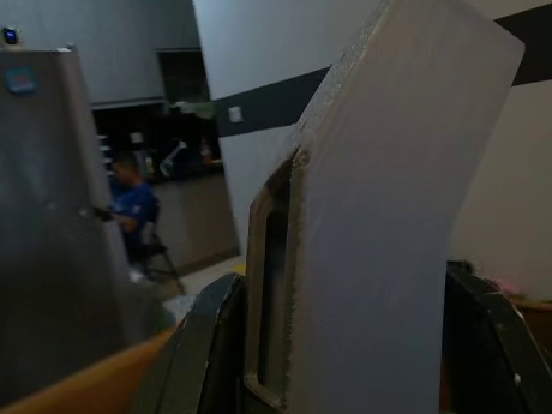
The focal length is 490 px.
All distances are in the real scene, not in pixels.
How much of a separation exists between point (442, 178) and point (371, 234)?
1.6 centimetres

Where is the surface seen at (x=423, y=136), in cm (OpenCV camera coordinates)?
(2.3, -1.1, 7.7)

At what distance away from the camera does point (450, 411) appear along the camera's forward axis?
3.16 inches

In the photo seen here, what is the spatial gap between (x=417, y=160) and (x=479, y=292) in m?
0.027

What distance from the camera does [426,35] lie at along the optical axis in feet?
0.261

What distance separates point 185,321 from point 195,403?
1.7cm

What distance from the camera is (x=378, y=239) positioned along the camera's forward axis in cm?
7.1

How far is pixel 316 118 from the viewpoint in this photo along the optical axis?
2.88 inches

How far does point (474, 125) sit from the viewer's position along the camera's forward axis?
0.081 metres

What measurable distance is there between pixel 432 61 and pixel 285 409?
2.32 inches

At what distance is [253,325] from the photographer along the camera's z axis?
83 millimetres

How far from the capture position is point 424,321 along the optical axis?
0.073 metres

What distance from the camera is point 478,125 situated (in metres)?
0.082

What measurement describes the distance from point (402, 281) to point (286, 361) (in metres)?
0.021

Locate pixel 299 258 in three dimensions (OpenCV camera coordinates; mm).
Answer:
(3, 7, 68)

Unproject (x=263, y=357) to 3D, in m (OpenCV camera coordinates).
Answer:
(-0.002, 0.026, 0.083)

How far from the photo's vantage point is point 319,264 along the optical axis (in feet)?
0.223
